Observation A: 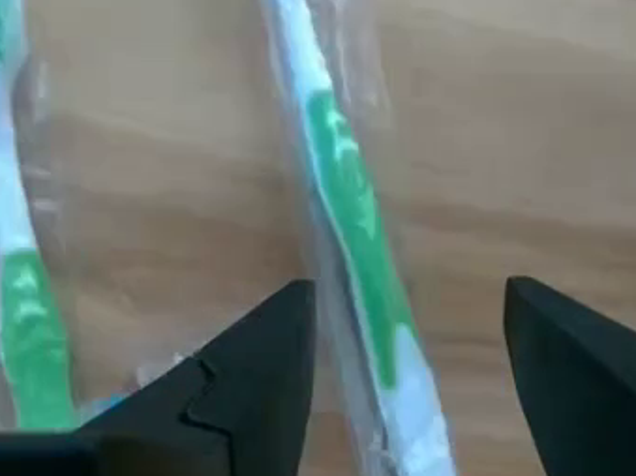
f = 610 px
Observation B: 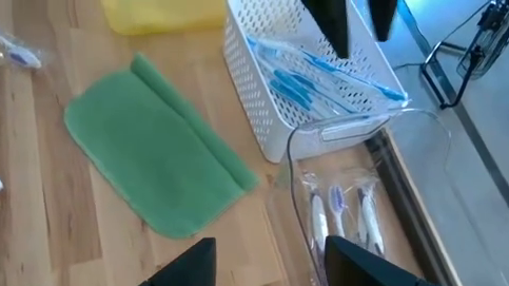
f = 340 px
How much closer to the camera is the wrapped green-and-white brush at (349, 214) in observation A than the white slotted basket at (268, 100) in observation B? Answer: 19.0 centimetres.
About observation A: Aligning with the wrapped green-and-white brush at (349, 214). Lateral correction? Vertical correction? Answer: 1.3 centimetres left, 0.9 centimetres up.
